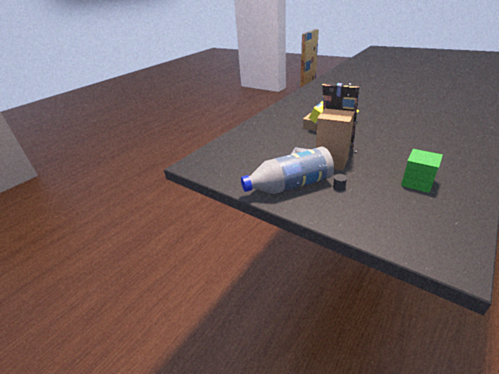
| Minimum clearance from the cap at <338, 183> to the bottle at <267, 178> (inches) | 0.2 |
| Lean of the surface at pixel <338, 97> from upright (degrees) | 19 |
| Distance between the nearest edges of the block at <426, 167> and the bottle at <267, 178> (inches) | 5.2 |
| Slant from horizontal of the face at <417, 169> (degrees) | 90 |
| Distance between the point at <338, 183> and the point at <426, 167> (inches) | 6.2 |
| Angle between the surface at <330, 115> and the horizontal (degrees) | 1 |
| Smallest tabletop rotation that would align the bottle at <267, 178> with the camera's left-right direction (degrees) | 20 |
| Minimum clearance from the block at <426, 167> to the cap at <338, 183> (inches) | 4.2 |
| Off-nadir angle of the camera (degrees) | 55 |
